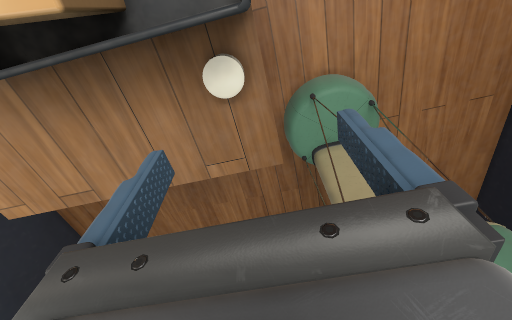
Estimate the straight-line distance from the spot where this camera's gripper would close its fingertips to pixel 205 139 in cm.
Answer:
56.0

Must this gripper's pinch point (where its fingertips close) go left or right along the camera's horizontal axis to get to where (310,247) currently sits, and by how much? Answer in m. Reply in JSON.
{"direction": "right", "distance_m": 0.016}

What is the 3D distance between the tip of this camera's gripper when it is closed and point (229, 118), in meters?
0.52

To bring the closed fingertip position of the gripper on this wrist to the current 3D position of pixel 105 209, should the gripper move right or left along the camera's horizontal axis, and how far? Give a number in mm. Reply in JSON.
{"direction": "left", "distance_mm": 66}

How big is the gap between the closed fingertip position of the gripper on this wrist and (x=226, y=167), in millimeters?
601

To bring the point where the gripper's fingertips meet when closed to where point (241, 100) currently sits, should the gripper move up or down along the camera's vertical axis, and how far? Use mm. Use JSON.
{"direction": "up", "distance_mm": 148}

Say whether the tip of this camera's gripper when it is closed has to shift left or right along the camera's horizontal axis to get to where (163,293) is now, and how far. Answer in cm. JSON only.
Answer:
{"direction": "left", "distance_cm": 1.8}

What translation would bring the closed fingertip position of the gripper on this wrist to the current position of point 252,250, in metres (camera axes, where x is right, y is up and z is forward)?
(0.003, -0.033, -0.094)

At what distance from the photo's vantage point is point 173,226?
2008 mm

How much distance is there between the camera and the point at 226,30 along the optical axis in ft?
1.77

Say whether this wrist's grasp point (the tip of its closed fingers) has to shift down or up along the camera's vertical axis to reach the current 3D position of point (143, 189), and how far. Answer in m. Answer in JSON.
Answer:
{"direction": "down", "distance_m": 0.025}

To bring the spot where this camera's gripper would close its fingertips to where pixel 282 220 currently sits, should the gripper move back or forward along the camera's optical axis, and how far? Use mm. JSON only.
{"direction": "back", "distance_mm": 88}

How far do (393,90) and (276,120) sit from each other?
2.355 ft

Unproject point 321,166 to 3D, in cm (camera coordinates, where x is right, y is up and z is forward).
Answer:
(34.2, -3.4, 123.3)

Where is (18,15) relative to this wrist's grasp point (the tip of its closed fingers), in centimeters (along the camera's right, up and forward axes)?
(-32.9, 19.2, 17.9)

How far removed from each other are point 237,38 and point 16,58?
1.698ft

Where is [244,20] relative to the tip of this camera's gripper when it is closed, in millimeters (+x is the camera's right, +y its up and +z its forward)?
(-22, 303, 378)

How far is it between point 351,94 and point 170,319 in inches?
51.53

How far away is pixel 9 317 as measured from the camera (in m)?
1.45

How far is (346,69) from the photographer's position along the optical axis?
52.91 inches
